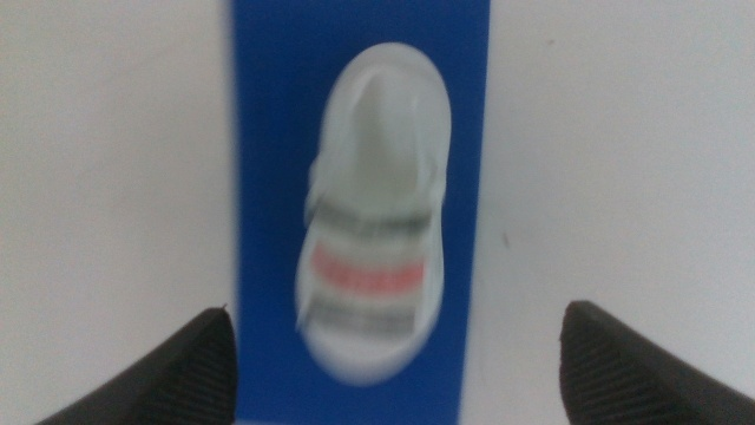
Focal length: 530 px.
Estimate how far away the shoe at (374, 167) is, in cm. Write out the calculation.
Real size ≈ 13.9 cm
Edge pixels: (365, 385), (380, 45)
Size in the image = √((380 - 365)² + (385 - 45)²) = 340 px
Depth = focal length × real size / size in the image = 530 × 13.9 / 340 = 21.7 cm
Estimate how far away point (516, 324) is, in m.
0.220
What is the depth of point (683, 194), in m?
0.211
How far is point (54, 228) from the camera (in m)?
0.229
